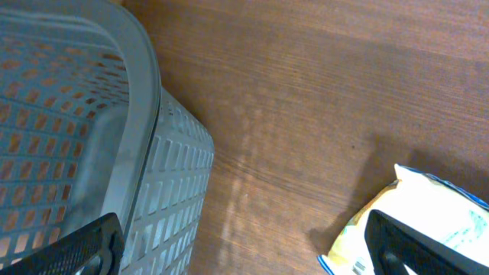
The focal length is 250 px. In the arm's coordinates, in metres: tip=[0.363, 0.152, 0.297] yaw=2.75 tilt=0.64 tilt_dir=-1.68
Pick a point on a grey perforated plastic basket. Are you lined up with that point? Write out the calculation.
Grey perforated plastic basket: at (105, 145)
Going straight down, the gripper lands at: (284, 189)
Error right in the image ≈ -0.311 m
Error up in the image ≈ 0.072 m
Image right, in the arm's axes = (cos(yaw), sin(yaw)) = (cos(2.75), sin(2.75)) = (-0.924, 0.382)
Image up, in the arm's axes = (-sin(yaw), cos(yaw)) = (-0.382, -0.924)
Move = error right * image right + error up * image up = -0.311 * (-0.924, 0.382) + 0.072 * (-0.382, -0.924) = (0.260, -0.185) m
Target = tip + move = (0.363, 0.152) + (0.260, -0.185) = (0.623, -0.033) m
Length of the move = sqrt(0.260^2 + (-0.185)^2) = 0.319 m
Lined up (within 0.02 m)? 0.319 >= 0.02, so no
